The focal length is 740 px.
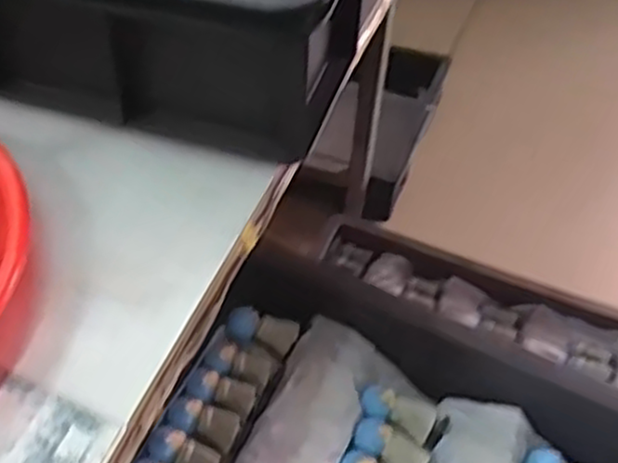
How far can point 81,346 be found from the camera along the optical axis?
374mm

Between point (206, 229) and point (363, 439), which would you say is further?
point (363, 439)

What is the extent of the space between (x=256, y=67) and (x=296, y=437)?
26.7 centimetres

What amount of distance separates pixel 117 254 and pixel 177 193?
0.054 m

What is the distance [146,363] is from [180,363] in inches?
0.91

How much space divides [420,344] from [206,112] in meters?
0.263

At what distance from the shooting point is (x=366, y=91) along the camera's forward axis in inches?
46.56

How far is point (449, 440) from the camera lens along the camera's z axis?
55.7 centimetres

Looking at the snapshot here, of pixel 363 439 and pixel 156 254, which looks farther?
pixel 363 439

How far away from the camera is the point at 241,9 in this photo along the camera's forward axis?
381mm

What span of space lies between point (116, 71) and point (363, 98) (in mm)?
796

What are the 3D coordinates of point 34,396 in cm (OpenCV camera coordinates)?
(-13.7, 8.3, 35.2)

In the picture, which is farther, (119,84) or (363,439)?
(363,439)

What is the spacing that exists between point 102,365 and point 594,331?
0.985 m

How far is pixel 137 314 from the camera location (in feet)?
1.283

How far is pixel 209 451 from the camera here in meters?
0.531

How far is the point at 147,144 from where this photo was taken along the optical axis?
45.8cm

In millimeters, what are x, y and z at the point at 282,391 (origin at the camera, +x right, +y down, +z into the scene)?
(-23, 119, 561)

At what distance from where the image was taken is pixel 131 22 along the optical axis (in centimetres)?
40.9

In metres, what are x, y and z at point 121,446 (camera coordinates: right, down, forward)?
(-0.091, 0.103, 0.347)

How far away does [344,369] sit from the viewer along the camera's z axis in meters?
0.575
